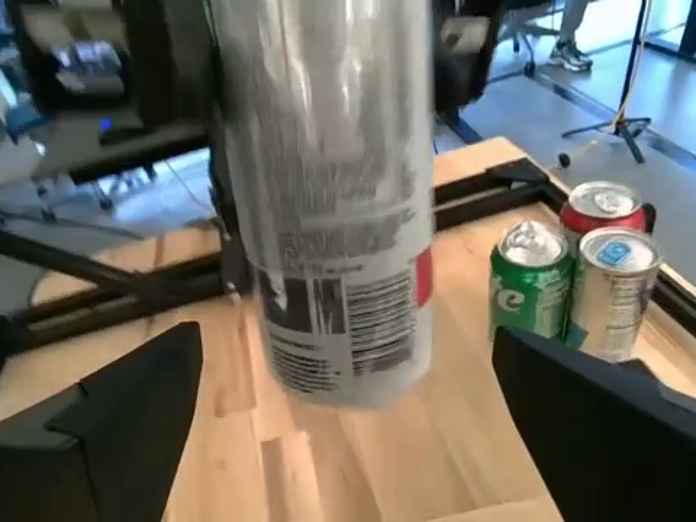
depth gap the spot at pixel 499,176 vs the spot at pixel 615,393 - 0.59 metres
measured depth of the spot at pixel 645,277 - 0.35 metres
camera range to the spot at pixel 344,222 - 0.11 metres
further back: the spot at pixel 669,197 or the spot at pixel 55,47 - The spot at pixel 669,197
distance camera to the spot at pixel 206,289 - 0.60 metres
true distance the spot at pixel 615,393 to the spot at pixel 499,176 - 0.63 metres
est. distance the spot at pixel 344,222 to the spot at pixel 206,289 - 0.52 metres
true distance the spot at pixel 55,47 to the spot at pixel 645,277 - 0.38 metres
